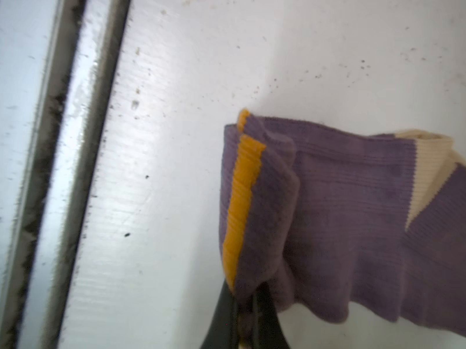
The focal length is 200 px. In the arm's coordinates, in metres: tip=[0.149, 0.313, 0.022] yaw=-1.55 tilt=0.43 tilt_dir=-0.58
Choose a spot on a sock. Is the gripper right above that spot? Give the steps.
Sock: at (369, 221)
Where the gripper would land: (234, 262)
Gap right in the picture ≈ 0.077 m
Gap up in the picture ≈ 0.020 m
Picture right, in the arm's axes = (cos(yaw), sin(yaw)) = (cos(-1.55), sin(-1.55)) = (0.021, -1.000)
Picture up, in the arm's axes = (-sin(yaw), cos(yaw)) = (1.000, 0.021)
Move = gap right × picture right + gap up × picture up = 0.077 × (0.021, -1.000) + 0.020 × (1.000, 0.021) = (0.022, -0.077) m
Target = tip + move = (0.149, 0.313) + (0.022, -0.077) = (0.171, 0.236) m
Length of the move = √(0.022² + (-0.077)²) = 0.080 m
Lined up (within 0.02 m)? 0.080 ≥ 0.02, so no
